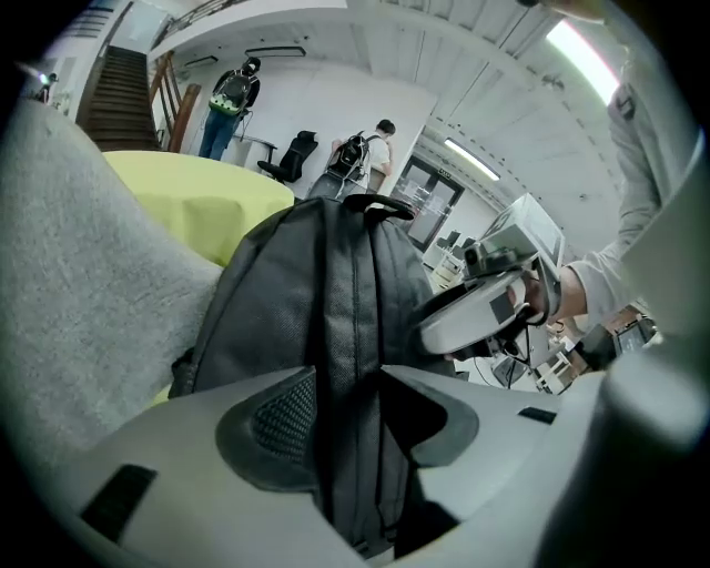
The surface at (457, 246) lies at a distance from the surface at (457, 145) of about 6.9 feet.
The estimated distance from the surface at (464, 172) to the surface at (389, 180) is 9.5 feet.
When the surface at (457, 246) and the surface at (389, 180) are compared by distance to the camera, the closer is the surface at (389, 180).
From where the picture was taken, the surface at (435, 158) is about 11.3 feet away.
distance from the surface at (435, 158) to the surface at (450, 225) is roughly 6.5 feet
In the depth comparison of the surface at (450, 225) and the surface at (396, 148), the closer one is the surface at (396, 148).
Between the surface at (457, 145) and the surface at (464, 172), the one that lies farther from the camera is the surface at (464, 172).
